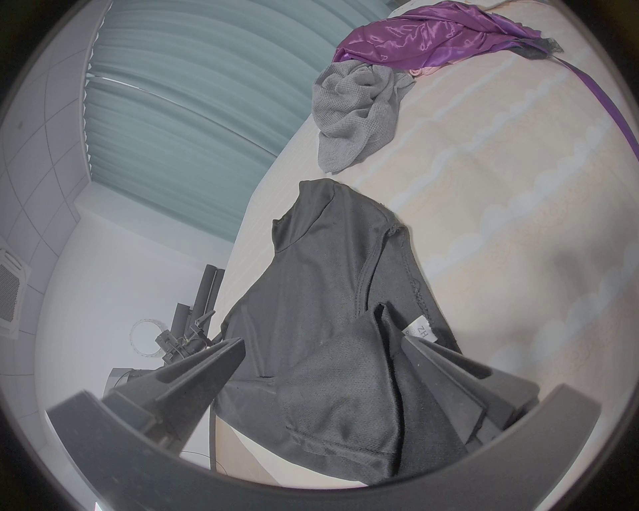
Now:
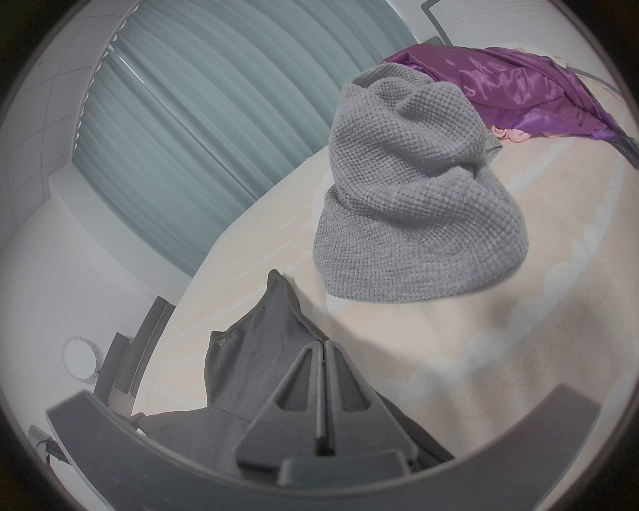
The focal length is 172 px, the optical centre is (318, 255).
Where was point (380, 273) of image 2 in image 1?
[340, 156]
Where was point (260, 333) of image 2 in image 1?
[299, 207]
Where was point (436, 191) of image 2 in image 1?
[344, 121]
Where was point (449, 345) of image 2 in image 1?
[365, 171]
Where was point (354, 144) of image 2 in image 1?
[321, 111]
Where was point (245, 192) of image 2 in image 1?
[264, 153]
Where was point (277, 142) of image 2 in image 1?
[283, 101]
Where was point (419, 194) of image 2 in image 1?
[340, 124]
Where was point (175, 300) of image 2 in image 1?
[224, 262]
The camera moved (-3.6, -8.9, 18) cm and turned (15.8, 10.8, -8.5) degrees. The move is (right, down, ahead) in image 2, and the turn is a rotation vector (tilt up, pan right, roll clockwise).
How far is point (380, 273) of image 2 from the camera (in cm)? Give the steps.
In image 1: (340, 156)
Lens distortion: too large to triangulate
Depth by eye ≈ 10.2 cm
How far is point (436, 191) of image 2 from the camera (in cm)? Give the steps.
In image 1: (344, 121)
Lens distortion: too large to triangulate
Depth by eye ≈ 6.4 cm
